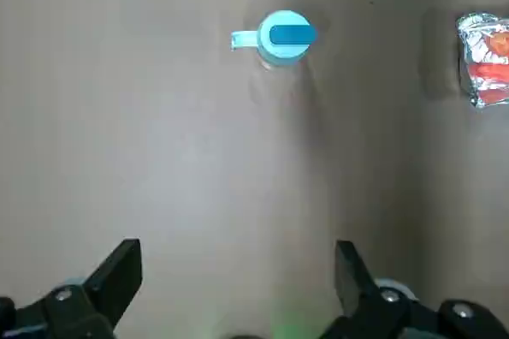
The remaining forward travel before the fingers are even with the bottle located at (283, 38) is 25 cm.
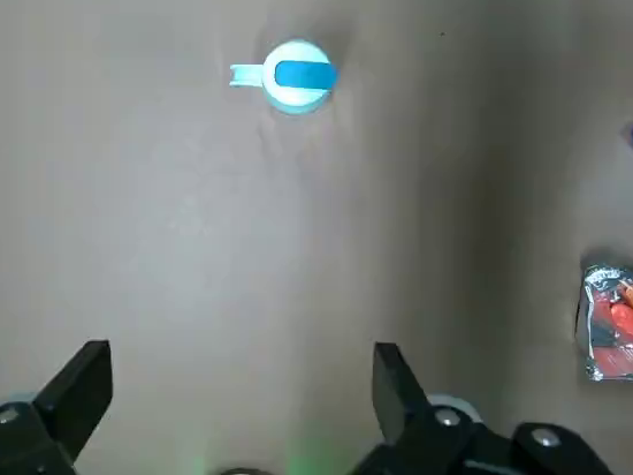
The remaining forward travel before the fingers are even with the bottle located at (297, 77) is 25 cm.
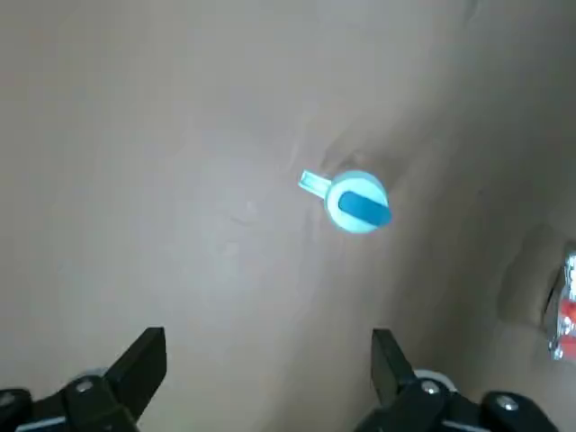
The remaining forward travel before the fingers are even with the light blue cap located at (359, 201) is 20 cm.
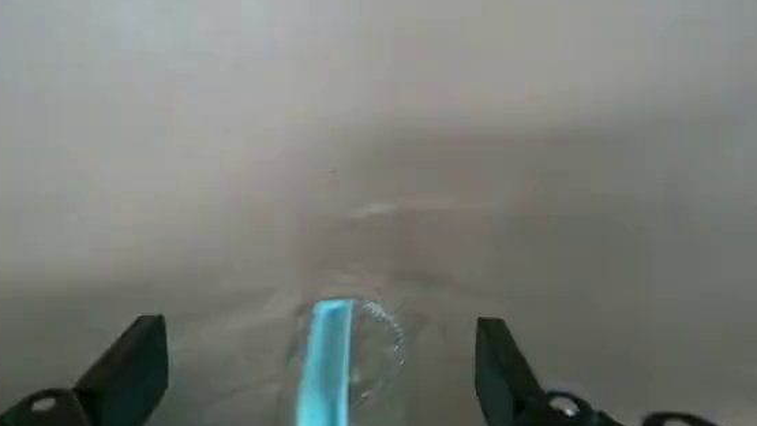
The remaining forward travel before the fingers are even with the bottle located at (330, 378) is 9 cm.
